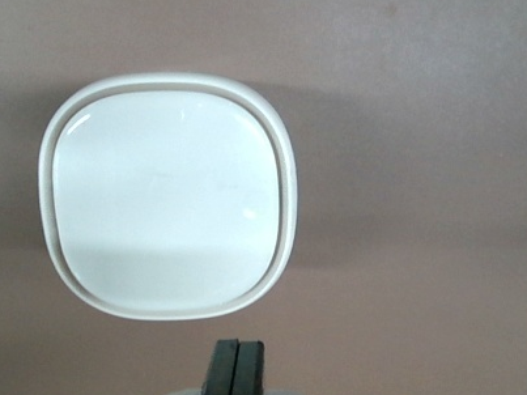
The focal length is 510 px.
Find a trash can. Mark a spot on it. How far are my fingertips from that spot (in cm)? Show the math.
Where the fingertips would meet: pixel (243, 355), depth ≈ 15.5 cm
Trash can: pixel (169, 195), depth ≈ 25.9 cm
Forward = object depth - fingertip depth = 25.9 - 15.5 = 10.4 cm
Right of the fingertips ≈ -4.5 cm
Down from the fingertips ≈ -4.7 cm
Total distance = √(forward² + right² + down²) = √(10.4² + (-4.5)² + (-4.7)²) = 12.3 cm
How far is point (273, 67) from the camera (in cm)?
38.0
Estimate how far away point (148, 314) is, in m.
0.276
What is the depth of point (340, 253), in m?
0.417
